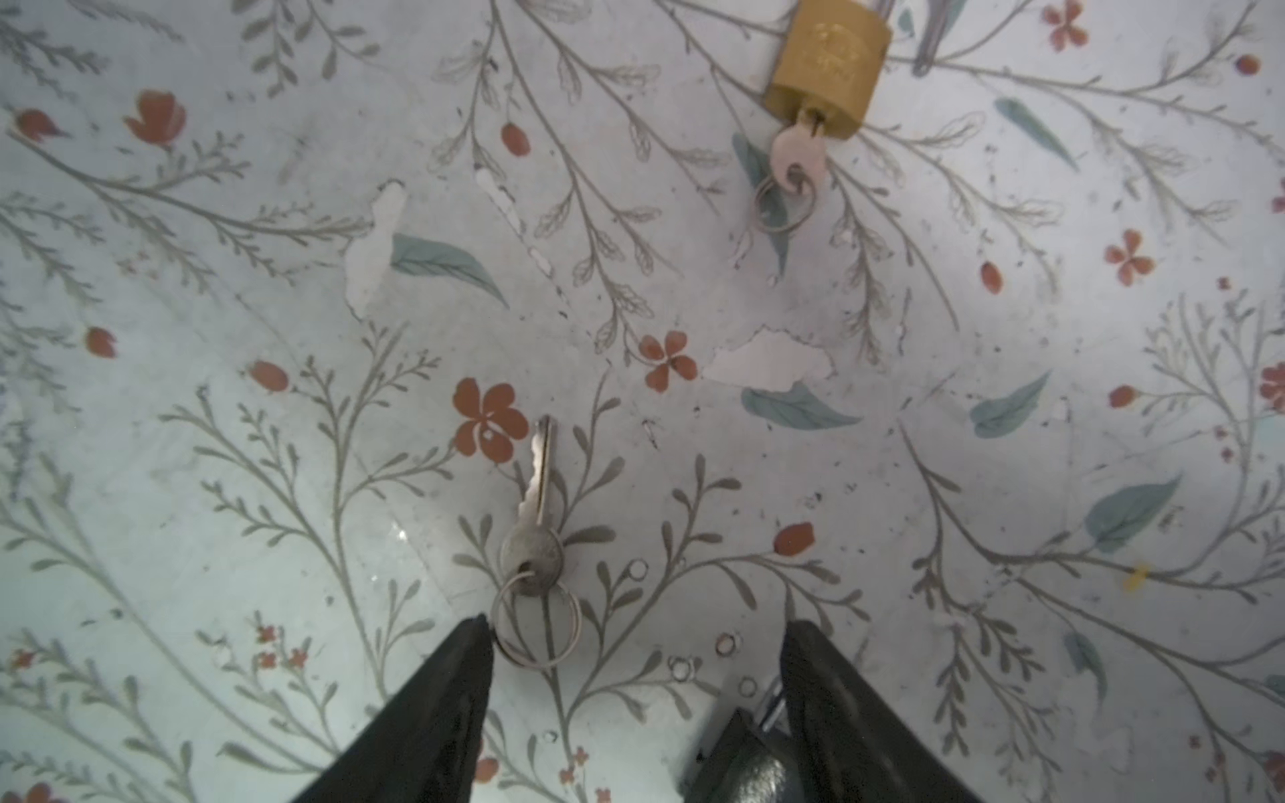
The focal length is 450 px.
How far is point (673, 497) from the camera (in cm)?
11.3
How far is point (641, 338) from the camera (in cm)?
11.2
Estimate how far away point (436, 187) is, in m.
0.11
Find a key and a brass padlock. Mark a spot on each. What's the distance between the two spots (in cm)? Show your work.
Key: pixel (533, 547), depth ≈ 11.0 cm
Brass padlock: pixel (840, 35), depth ≈ 10.6 cm
Offset across the image ≈ 13.6 cm
Depth offset = 11.0 - 10.6 = 0.4 cm
Distance = sqrt(offset across the image^2 + depth offset^2) = sqrt(13.6^2 + 0.4^2) = 13.6 cm
